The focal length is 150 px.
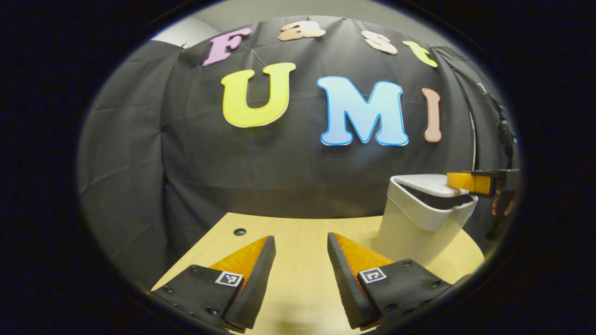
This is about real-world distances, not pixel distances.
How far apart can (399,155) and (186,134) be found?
104.6cm

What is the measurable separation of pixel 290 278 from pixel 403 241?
1.079 ft

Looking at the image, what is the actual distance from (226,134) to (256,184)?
0.30m

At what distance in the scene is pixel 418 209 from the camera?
0.20 metres

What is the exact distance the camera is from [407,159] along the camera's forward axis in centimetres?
50.4

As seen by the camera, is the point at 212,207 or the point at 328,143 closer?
the point at 328,143

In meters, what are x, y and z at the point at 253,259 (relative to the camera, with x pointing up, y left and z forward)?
(-0.078, 0.035, 0.094)

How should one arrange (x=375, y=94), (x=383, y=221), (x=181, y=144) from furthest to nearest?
(x=181, y=144), (x=375, y=94), (x=383, y=221)

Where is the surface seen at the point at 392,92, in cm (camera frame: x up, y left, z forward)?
(38.9, -40.8, 45.7)

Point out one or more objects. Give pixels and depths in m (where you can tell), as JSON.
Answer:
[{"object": "garbage bin", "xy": [421, 218]}, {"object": "bench", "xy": [298, 237], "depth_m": 0.532}]

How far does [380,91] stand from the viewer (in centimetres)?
46.8

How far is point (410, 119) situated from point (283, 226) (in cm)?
77.1

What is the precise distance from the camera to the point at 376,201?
57.8 cm

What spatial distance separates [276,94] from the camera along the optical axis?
1.721 feet

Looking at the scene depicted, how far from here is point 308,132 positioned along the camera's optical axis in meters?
0.56

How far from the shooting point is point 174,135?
0.63 m

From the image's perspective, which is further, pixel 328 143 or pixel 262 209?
pixel 262 209

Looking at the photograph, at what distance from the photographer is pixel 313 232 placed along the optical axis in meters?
0.56
